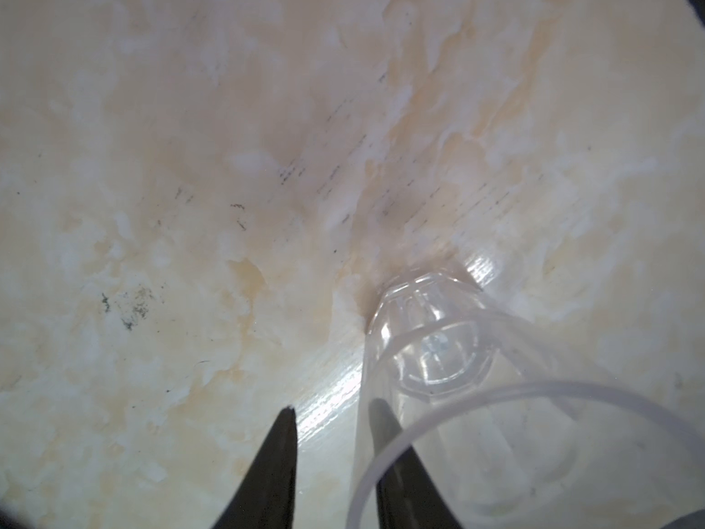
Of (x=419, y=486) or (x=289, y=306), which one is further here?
(x=289, y=306)

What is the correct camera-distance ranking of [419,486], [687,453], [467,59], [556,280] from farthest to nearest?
[687,453] > [556,280] > [467,59] > [419,486]

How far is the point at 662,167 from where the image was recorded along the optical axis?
13.8cm

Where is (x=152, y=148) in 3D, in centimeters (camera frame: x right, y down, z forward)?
(-9.3, -5.0, 13.4)

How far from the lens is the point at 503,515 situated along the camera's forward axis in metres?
0.182

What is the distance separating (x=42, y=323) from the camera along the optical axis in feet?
0.521

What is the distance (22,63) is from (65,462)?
8.26 inches

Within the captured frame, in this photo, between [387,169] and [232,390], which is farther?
[232,390]

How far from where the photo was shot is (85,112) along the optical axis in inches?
5.11

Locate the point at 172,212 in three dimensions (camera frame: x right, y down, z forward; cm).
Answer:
(-8.8, -2.4, 14.3)

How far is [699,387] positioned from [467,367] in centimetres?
11.6

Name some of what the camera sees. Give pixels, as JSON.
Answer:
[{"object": "clear glass", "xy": [433, 348]}]

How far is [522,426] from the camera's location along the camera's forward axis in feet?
0.550

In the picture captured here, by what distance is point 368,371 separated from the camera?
6.47 inches

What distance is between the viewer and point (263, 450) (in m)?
0.076

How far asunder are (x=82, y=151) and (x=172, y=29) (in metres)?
0.068

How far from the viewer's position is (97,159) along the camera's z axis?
0.135 m

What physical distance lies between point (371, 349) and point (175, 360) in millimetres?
106
